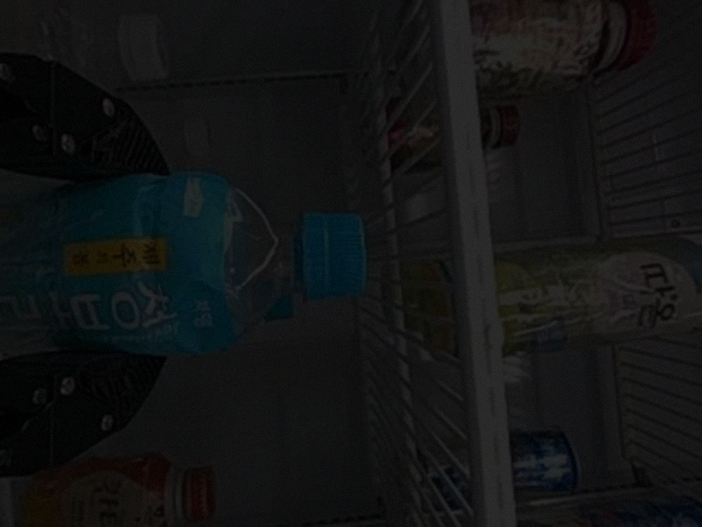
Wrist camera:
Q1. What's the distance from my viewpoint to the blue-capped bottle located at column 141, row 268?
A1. about 0.144 metres

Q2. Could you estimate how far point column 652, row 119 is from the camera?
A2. about 0.476 metres

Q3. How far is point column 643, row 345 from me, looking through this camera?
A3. about 0.527 metres

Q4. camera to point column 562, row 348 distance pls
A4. about 0.255 metres

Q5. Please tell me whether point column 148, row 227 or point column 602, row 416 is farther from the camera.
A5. point column 602, row 416

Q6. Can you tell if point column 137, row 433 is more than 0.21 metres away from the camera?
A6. yes

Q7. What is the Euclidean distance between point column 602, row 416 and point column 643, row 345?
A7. about 0.096 metres

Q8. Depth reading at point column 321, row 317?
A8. about 0.511 metres

